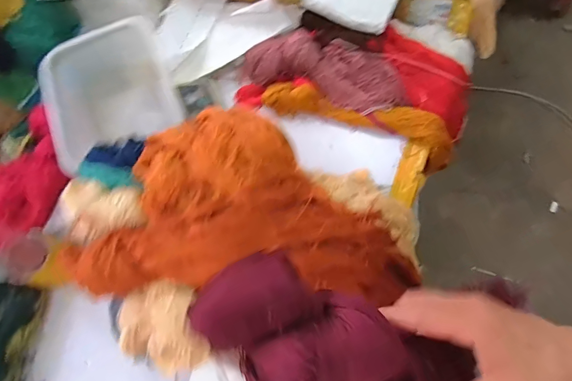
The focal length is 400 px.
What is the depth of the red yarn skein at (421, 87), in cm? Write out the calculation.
Edges: (369, 44), (465, 122)
True size ~ 23.9 cm
Size in pixels = sqrt((465 - 369)**2 + (122 - 44)**2) = 124 px
Distance from the camera = focal length * true size / size in pixels = 400 * 23.9 / 124 = 77.1 cm
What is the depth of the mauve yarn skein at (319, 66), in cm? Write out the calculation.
Edges: (245, 54), (405, 94)
True size ~ 31.7 cm
Size in pixels = sqrt((405 - 245)**2 + (94 - 54)**2) = 165 px
Distance from the camera = focal length * true size / size in pixels = 400 * 31.7 / 165 = 76.8 cm
